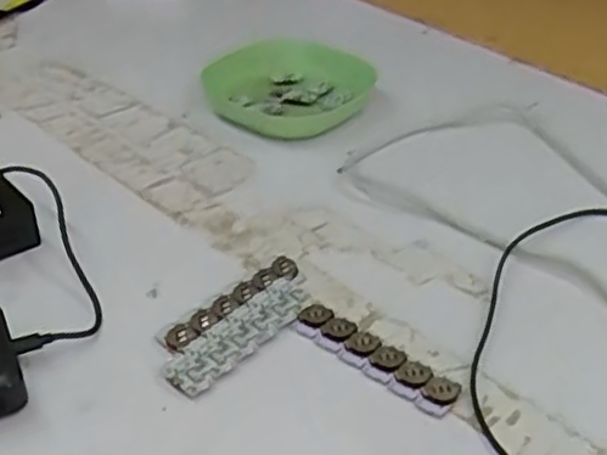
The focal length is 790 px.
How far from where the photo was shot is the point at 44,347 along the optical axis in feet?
1.493

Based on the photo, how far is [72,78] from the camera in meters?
0.763

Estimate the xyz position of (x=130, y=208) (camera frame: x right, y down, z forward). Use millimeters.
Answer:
(-129, -14, 588)

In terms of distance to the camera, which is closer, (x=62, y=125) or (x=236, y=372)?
(x=236, y=372)

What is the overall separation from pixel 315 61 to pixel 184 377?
0.422 m

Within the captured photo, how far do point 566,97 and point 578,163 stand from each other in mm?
89

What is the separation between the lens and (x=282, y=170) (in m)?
0.633

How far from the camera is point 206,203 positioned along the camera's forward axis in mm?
597

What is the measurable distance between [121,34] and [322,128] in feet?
1.158

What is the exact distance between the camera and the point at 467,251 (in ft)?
1.813

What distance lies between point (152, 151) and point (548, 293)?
0.336 m

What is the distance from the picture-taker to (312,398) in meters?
0.437

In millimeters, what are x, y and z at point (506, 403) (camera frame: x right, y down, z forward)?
(113, 98, 442)

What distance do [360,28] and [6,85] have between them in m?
0.394

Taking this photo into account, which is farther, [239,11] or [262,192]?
[239,11]

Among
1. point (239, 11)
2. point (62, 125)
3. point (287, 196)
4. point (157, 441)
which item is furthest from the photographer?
point (239, 11)

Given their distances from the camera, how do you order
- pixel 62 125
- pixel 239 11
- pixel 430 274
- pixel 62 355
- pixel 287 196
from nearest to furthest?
pixel 62 355 → pixel 430 274 → pixel 287 196 → pixel 62 125 → pixel 239 11

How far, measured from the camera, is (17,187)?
547 mm

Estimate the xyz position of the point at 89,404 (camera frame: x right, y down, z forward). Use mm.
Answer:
(-117, 97, 430)

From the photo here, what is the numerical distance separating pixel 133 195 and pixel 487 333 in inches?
11.18

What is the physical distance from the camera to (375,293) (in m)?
0.515

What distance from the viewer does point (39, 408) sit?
426 mm

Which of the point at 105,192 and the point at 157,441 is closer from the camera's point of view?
the point at 157,441
